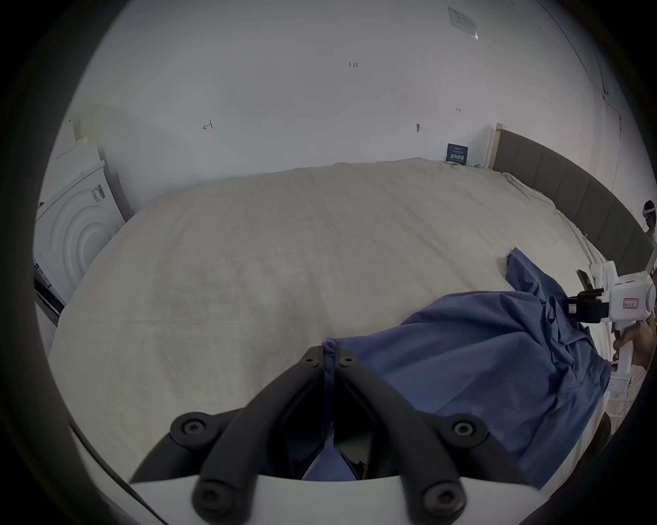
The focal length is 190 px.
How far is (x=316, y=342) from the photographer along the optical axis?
207 millimetres

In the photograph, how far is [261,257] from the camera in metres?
0.312

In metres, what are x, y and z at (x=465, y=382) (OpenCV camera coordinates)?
(0.142, 0.125, 0.144)

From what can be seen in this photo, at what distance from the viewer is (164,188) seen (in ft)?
2.289

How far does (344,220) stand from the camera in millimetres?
387

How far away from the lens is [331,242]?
33.4 centimetres

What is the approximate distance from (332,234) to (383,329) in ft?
0.652

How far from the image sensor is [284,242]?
13.36 inches

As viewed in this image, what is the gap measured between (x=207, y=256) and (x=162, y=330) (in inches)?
6.27

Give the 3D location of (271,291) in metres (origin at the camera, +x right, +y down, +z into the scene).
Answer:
(-0.080, 0.040, 0.260)

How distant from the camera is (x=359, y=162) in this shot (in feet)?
2.761

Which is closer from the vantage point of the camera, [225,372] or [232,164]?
[225,372]

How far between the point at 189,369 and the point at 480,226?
0.615 meters

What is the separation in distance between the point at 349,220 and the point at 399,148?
0.728m

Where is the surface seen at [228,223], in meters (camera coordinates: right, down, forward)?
(-0.230, -0.091, 0.403)

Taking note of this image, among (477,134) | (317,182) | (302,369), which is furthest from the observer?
(477,134)

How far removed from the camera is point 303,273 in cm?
28.3

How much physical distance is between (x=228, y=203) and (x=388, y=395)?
0.578 metres

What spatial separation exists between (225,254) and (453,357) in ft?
1.243

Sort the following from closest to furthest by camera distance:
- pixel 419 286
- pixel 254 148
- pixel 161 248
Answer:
pixel 419 286
pixel 161 248
pixel 254 148

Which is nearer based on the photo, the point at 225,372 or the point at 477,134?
the point at 225,372

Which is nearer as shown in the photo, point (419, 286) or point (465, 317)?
point (465, 317)

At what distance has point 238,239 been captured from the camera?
0.355 meters
